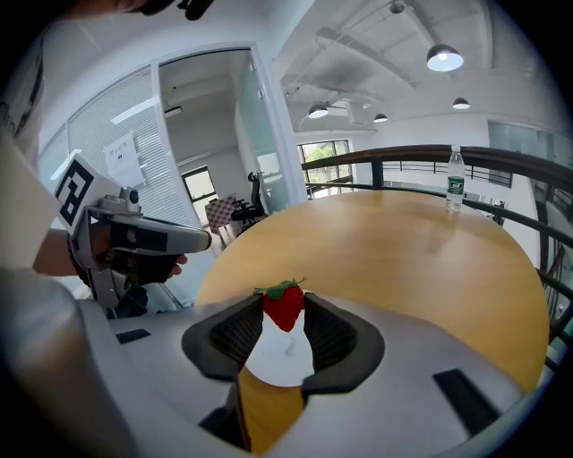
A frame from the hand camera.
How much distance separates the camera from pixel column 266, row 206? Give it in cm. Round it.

Its depth is about 242 cm.

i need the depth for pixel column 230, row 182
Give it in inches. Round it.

Roughly 149 in.

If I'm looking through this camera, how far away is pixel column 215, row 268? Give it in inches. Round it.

It's about 15 in away.

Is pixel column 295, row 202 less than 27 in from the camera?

No

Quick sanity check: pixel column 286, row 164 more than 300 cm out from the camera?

No

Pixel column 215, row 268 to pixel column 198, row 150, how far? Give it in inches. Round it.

Best guess: 156 in.

